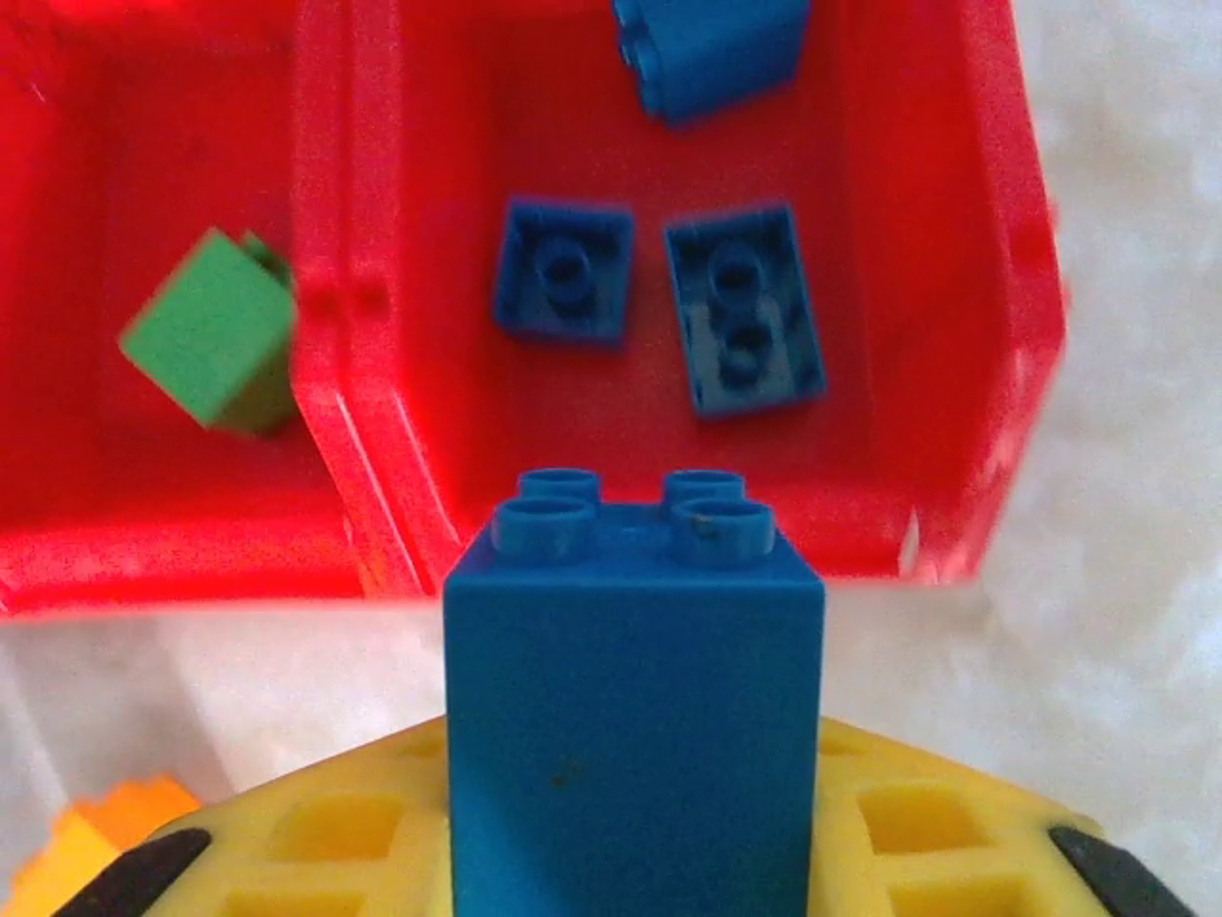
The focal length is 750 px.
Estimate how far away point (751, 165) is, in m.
0.207
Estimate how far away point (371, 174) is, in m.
0.135
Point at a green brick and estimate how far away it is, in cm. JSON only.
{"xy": [210, 339], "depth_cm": 18.2}
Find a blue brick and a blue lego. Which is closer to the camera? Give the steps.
Blue brick: pixel (566, 256), depth: about 18.8 cm
Blue lego: pixel (634, 644), depth: about 6.1 cm
Depths: 6.1 < 18.8
Closer to the camera: blue lego
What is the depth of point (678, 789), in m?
0.062
